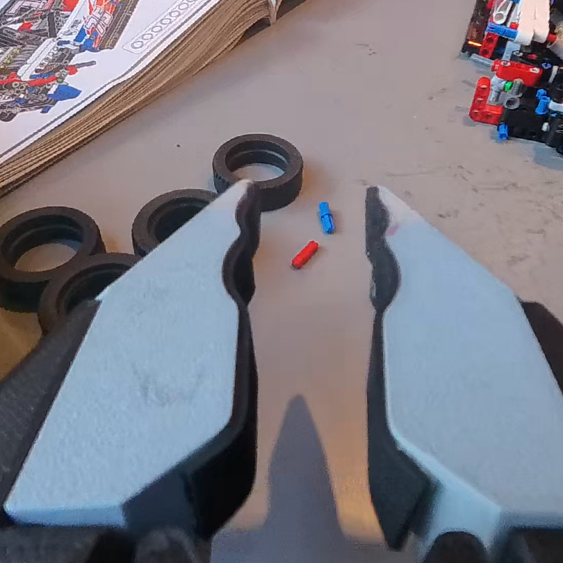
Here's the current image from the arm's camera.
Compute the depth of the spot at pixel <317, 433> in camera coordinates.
The camera sees the spot at pixel <317, 433> at a depth of 7.5 inches.

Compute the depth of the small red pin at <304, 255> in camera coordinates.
The camera sees the small red pin at <304, 255> at a depth of 9.3 inches.

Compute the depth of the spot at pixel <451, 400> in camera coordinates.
The camera sees the spot at pixel <451, 400> at a depth of 3.0 inches.

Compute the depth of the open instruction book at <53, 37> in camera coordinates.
The camera sees the open instruction book at <53, 37> at a depth of 12.6 inches.

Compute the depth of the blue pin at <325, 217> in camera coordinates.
The camera sees the blue pin at <325, 217> at a depth of 9.8 inches.

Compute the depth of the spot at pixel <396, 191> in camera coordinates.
The camera sees the spot at pixel <396, 191> at a depth of 10.6 inches.

